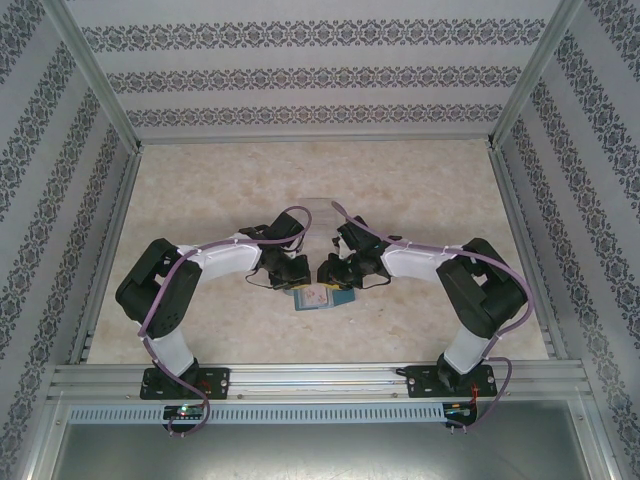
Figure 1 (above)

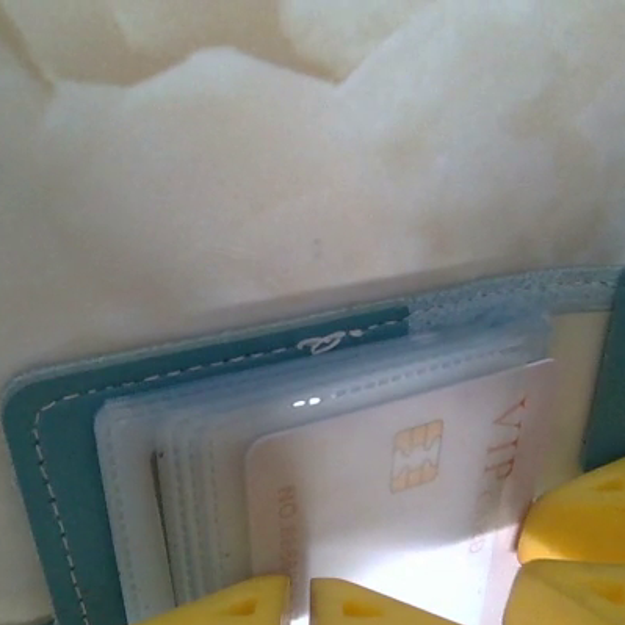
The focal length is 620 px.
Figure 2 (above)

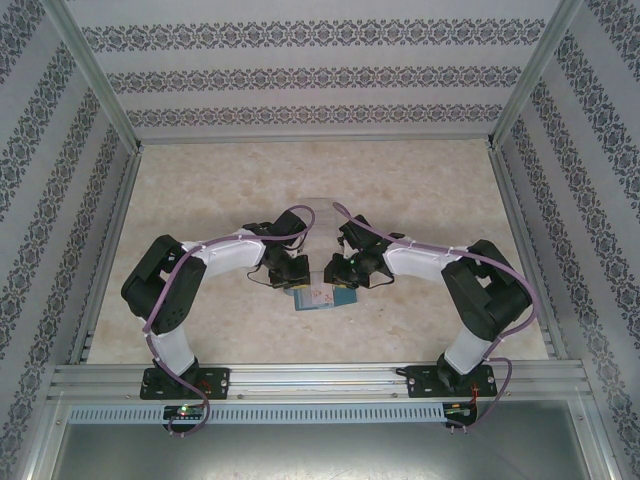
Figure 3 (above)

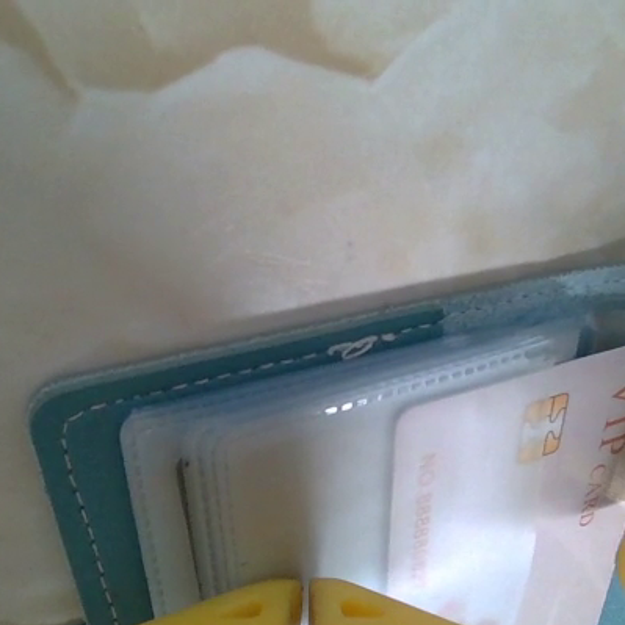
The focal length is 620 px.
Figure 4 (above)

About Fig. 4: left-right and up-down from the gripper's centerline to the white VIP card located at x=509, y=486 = Right by 3.4 centimetres, then up by 1.2 centimetres
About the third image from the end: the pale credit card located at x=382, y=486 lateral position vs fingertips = Right by 1.2 centimetres
